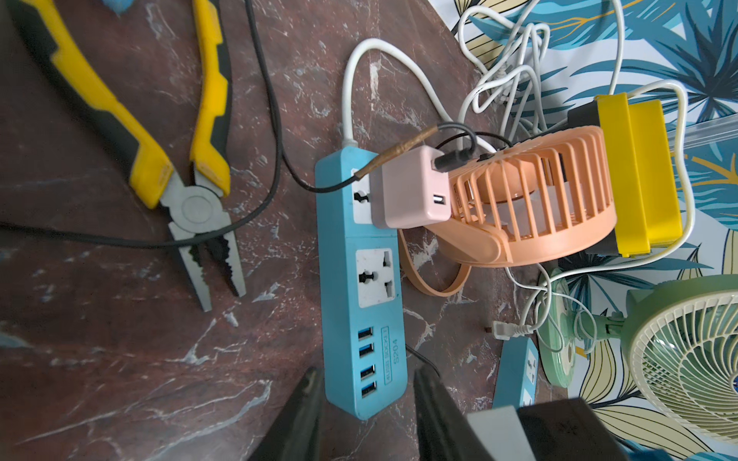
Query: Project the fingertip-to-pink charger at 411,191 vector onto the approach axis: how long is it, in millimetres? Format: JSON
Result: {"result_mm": 81}
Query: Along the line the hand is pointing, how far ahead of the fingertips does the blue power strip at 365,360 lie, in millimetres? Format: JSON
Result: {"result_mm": 45}
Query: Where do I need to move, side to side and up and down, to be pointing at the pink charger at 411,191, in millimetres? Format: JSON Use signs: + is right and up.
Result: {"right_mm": 25, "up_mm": 39}
